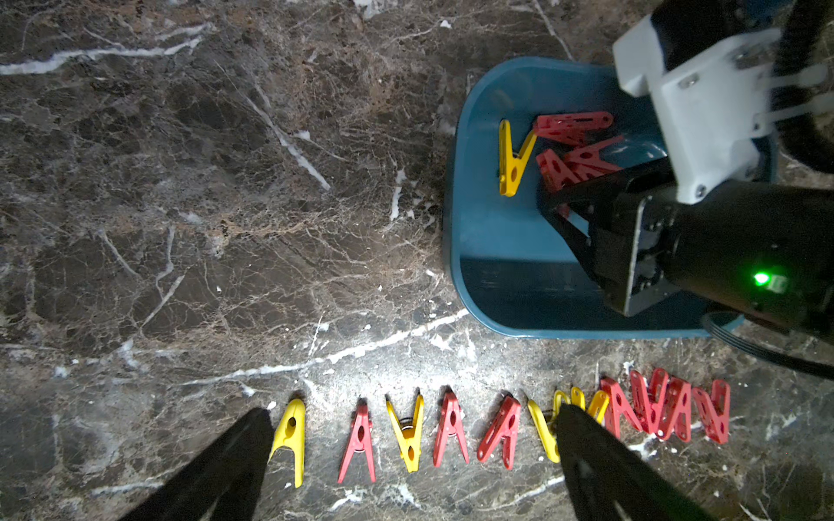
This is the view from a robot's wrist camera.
horizontal and vertical gripper correction for the red clothespin @ (x=505, y=424): Right 81 mm, down 144 mm.
the red clothespin @ (x=505, y=424) along-axis offset from the fingertips: 96 mm.
fingertips to the outermost yellow clothespin @ (x=409, y=435) along approach axis: 86 mm.
